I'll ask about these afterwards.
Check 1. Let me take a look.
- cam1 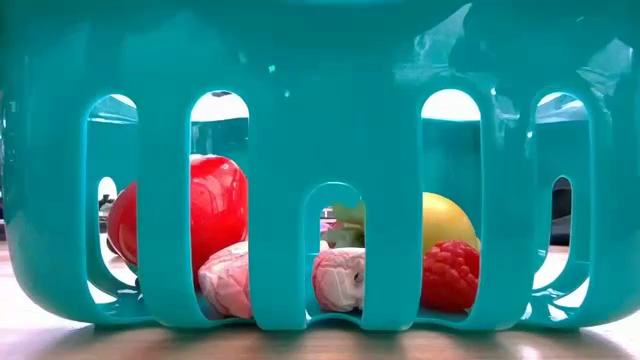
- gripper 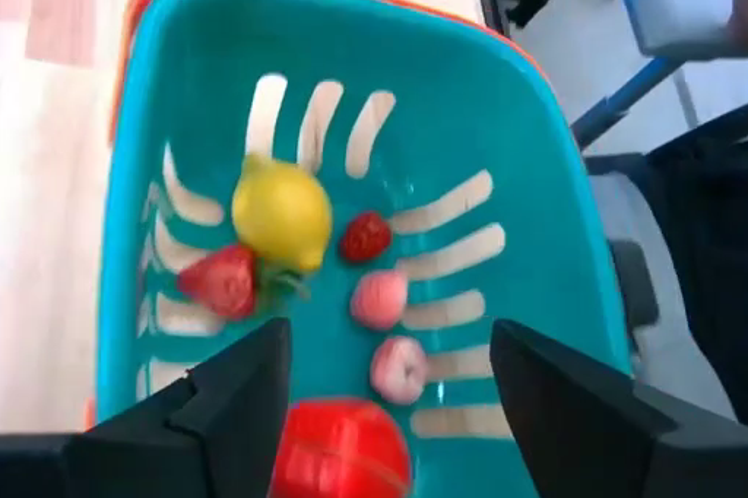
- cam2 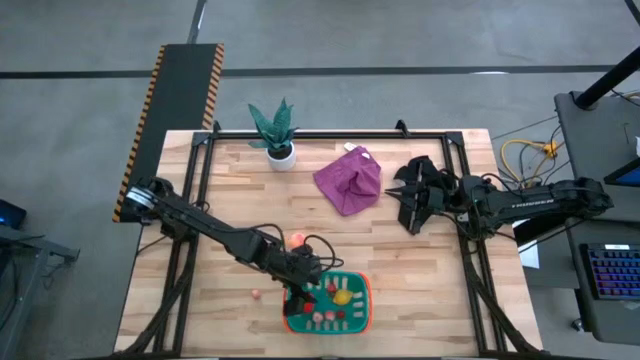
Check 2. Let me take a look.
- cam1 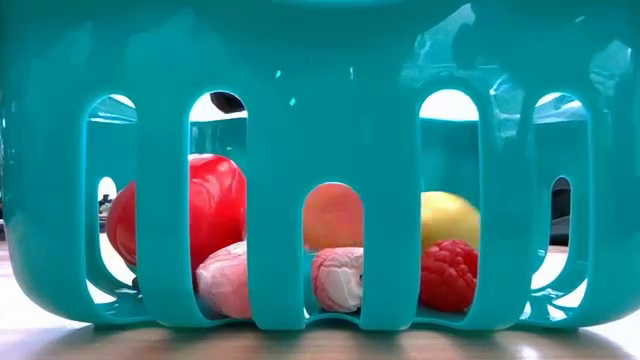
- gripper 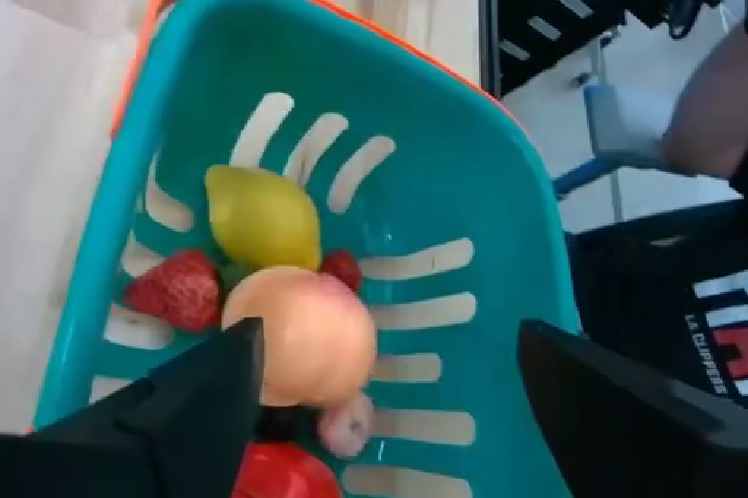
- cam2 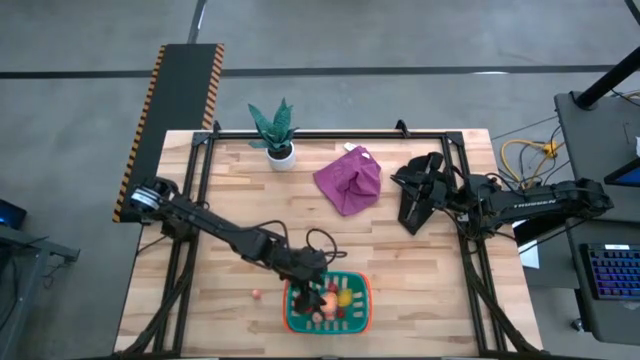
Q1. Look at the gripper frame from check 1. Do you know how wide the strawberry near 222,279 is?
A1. 3.4 centimeters

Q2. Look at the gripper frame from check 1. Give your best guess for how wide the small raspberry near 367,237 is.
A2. 2.9 centimeters

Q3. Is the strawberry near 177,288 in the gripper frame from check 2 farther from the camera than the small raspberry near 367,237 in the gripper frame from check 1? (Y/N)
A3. N

